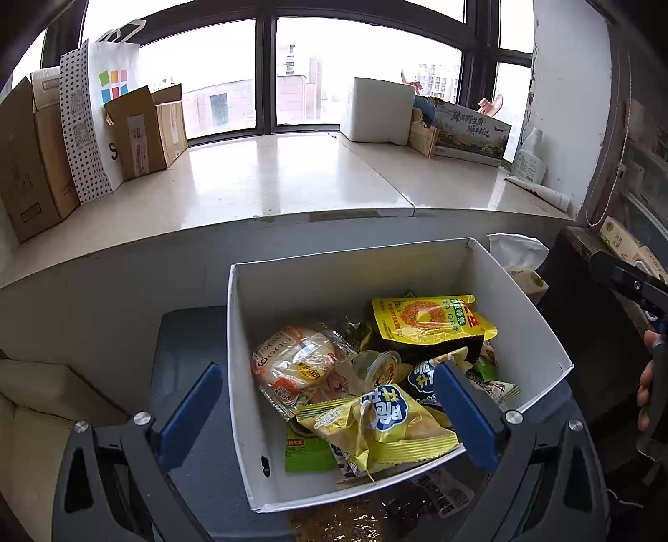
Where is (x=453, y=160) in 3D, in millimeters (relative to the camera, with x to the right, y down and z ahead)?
(329, -343, 562)

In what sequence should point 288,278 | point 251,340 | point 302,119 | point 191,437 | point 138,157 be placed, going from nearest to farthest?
point 191,437 → point 288,278 → point 251,340 → point 138,157 → point 302,119

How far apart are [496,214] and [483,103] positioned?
0.501m

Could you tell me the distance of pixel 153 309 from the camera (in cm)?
31.9

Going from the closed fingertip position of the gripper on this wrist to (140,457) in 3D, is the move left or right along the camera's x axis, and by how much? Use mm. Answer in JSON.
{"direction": "left", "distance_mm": 53}

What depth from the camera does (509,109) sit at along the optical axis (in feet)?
1.752

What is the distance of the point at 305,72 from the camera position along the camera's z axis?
0.564 meters

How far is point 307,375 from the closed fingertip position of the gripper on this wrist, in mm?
94

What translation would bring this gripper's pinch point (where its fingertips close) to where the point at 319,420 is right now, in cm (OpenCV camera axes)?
(-0.8, 6.6, 4.8)

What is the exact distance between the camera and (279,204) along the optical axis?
302mm

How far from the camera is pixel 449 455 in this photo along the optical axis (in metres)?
0.118

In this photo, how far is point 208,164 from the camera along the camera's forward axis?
1.441 feet

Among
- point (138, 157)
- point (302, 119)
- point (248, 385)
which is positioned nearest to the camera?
point (248, 385)

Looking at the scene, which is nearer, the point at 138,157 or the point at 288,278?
the point at 288,278

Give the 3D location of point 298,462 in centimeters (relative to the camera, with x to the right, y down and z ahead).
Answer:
(-2.9, 16.2, 19.9)

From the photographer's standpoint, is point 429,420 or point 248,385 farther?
point 248,385

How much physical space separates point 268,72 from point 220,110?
186mm

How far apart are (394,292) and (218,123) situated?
73.2 centimetres

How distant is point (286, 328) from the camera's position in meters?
0.262

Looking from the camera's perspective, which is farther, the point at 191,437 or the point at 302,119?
the point at 302,119

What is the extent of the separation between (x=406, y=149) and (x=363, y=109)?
0.150 meters

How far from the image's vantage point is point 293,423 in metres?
0.215

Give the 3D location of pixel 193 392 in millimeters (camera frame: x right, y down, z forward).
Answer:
(-52, 40, 82)

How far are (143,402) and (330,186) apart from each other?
0.694 m

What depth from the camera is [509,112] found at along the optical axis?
0.539 metres

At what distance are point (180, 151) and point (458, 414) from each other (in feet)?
2.488

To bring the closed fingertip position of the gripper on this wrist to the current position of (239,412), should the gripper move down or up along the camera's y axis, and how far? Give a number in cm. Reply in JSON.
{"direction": "down", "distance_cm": 4.4}
